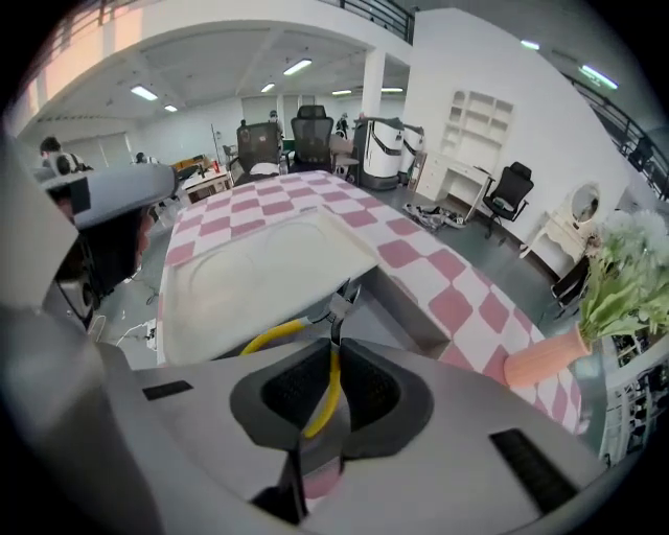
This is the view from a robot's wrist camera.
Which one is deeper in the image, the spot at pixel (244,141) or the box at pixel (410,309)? spot at pixel (244,141)
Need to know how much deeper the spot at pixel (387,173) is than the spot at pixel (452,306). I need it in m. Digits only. 1.939
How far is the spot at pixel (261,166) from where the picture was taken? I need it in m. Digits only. 1.523
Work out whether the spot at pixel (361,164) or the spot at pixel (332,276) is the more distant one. spot at pixel (361,164)
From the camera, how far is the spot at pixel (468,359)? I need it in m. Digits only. 0.166
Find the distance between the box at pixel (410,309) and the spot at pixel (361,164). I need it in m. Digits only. 2.563
